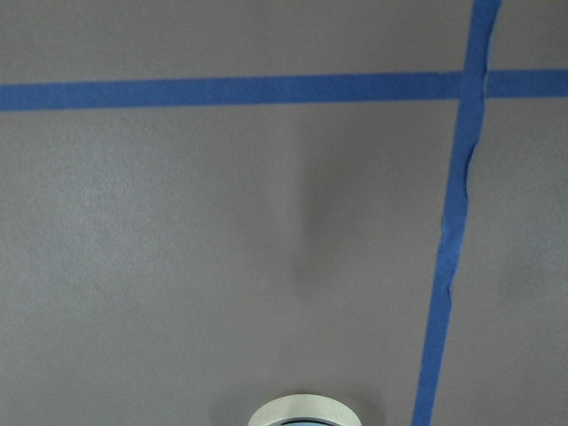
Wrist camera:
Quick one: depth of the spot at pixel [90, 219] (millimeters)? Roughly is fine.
approximately 183 millimeters
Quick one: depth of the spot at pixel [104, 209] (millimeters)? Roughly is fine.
approximately 180 millimeters
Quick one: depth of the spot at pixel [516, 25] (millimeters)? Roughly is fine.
approximately 144 millimeters
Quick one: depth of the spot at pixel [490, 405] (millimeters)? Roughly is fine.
approximately 224 millimeters
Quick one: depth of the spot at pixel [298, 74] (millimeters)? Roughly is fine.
approximately 154 millimeters
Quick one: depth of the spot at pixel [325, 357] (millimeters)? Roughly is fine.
approximately 212 millimeters
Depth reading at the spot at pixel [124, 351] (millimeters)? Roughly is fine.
approximately 215 millimeters
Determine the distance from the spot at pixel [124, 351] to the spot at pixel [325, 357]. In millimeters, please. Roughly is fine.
approximately 104 millimeters
